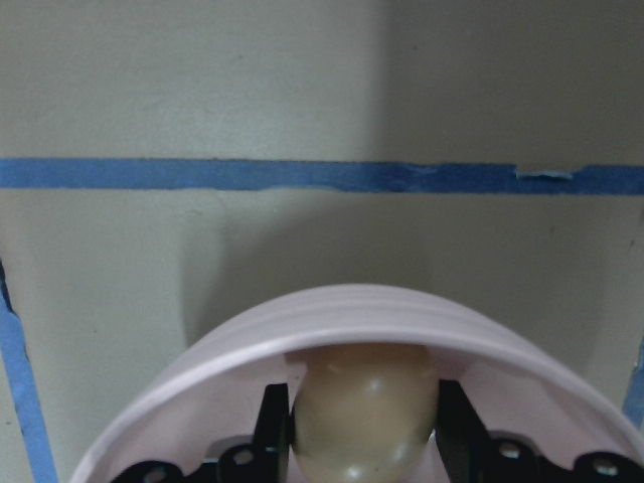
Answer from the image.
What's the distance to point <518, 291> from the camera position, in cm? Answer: 16.6
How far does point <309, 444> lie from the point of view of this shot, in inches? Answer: 5.4
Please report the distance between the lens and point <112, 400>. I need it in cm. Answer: 17.8
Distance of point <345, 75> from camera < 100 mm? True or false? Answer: False
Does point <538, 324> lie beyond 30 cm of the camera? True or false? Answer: False
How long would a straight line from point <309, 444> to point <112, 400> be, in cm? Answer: 8.6
